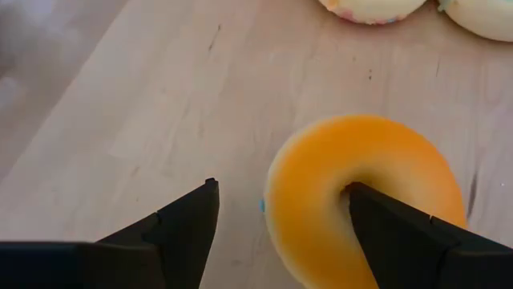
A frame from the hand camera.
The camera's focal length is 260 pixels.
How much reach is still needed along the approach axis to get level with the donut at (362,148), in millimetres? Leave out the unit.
7
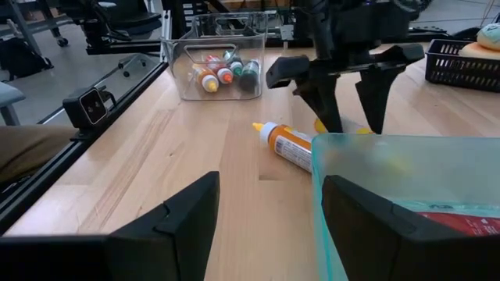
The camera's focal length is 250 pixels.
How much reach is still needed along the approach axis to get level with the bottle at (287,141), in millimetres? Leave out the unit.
174
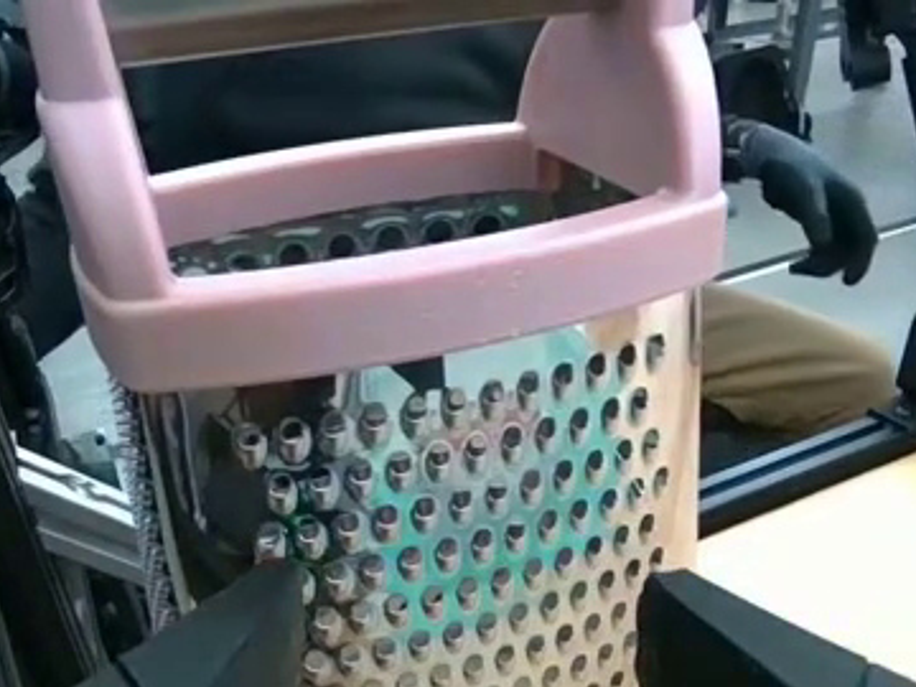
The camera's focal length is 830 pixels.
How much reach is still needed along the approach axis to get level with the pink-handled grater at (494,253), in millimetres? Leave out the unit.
31
